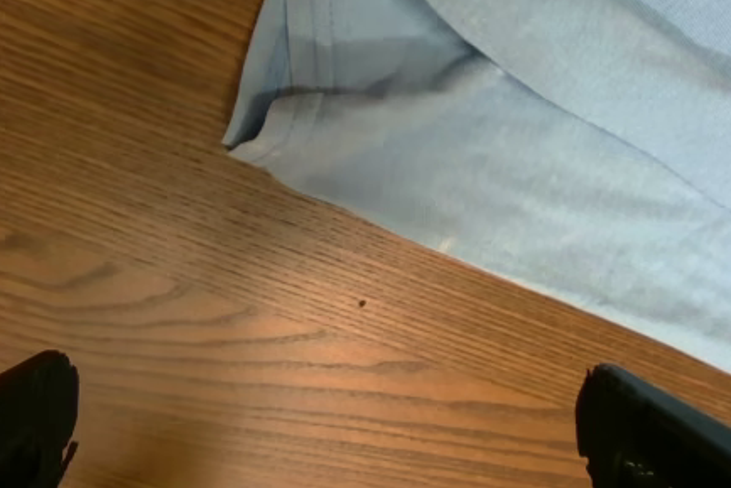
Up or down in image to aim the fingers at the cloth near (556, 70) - Up.
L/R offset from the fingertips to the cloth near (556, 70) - Right: 79 millimeters.
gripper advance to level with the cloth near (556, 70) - 118 millimeters.
